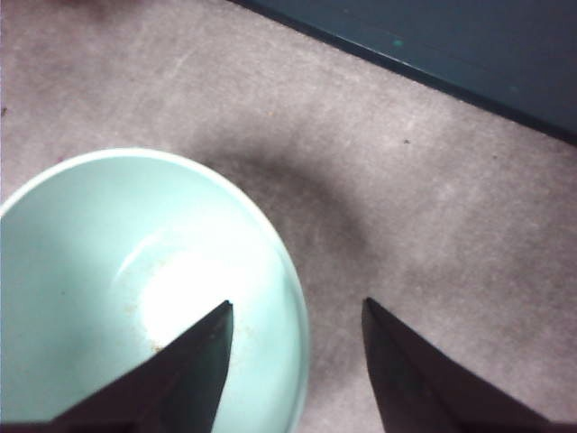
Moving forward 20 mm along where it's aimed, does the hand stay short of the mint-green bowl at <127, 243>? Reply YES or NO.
YES
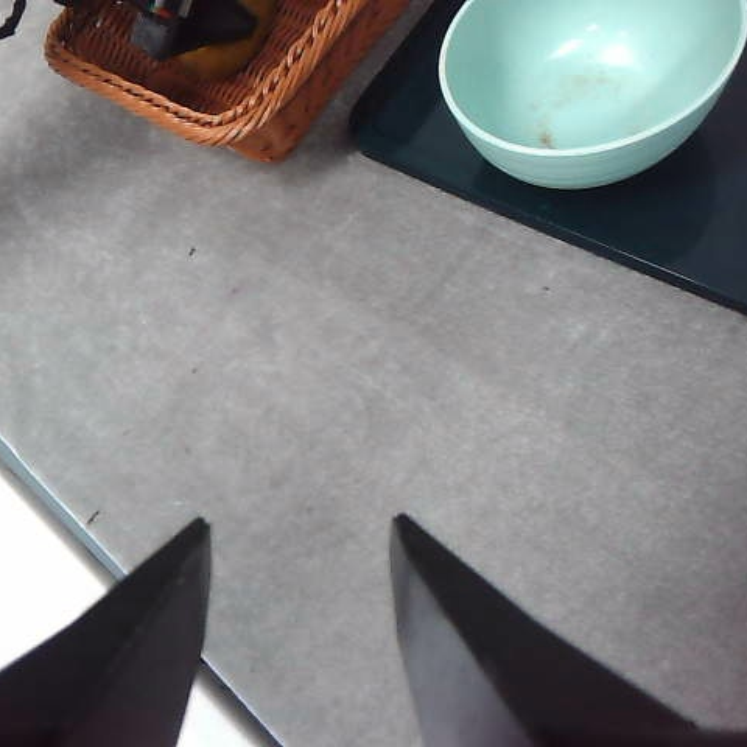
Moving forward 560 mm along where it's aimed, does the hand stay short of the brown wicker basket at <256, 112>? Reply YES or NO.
NO
